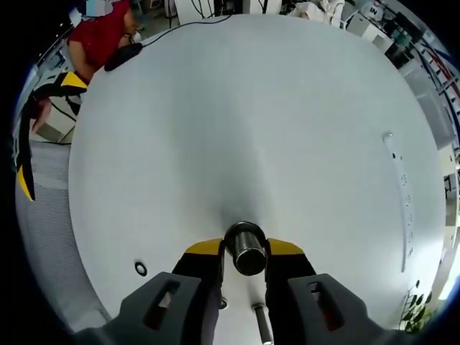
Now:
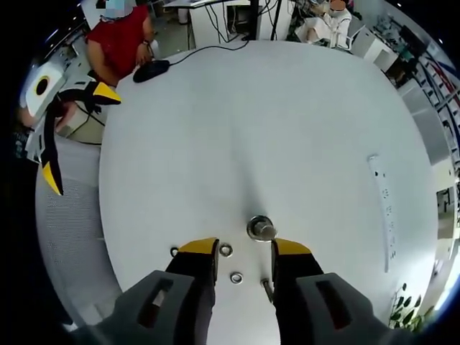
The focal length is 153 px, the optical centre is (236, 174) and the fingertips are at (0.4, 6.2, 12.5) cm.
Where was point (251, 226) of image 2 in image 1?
[234, 236]
